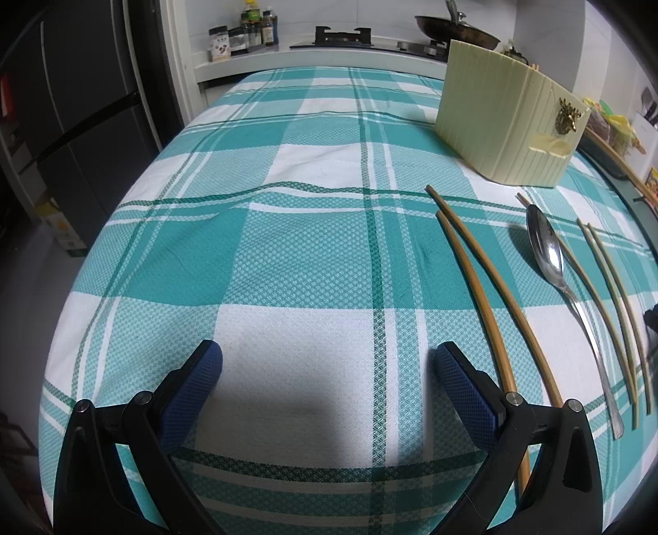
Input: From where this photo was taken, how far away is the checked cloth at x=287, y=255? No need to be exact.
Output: 6 inches.
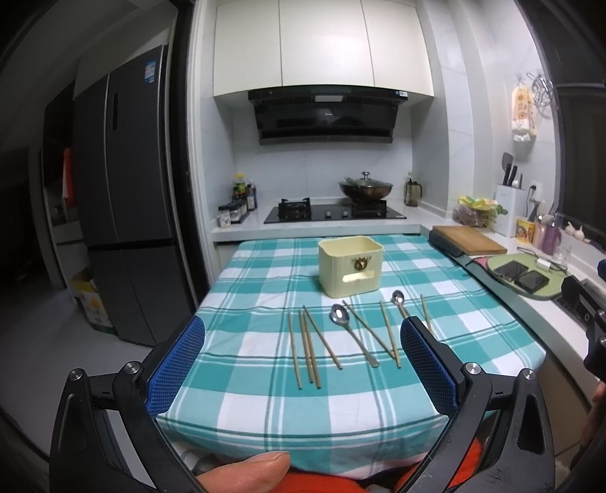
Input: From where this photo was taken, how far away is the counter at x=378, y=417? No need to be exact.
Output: 11 inches.
